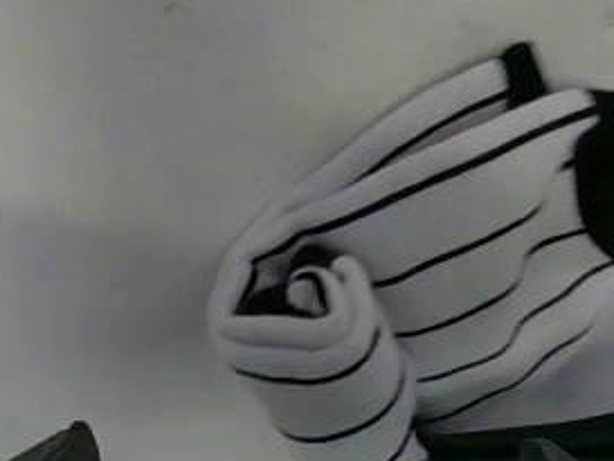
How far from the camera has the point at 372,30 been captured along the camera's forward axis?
17.7 centimetres

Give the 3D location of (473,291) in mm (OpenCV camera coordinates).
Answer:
(38, 14, 198)

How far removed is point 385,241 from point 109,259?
5.7cm

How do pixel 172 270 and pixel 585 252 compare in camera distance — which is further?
pixel 585 252

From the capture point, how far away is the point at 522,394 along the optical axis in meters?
0.228

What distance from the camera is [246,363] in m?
0.175

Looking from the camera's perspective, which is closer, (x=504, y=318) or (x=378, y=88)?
(x=378, y=88)

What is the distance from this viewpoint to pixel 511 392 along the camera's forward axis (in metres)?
0.222

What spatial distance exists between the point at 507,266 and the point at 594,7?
0.190 ft

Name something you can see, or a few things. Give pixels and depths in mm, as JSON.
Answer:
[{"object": "white sock", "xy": [437, 300], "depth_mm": 196}]

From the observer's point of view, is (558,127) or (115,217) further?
(558,127)

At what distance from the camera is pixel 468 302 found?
199mm

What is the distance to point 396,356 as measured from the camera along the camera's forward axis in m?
0.187

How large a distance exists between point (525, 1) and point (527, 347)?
8.0 cm

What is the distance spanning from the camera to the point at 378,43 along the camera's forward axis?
0.586 feet

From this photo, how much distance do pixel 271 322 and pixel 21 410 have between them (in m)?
0.058

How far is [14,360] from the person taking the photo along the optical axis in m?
0.179

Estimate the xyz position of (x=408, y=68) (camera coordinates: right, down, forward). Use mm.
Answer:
(21, -32, 183)
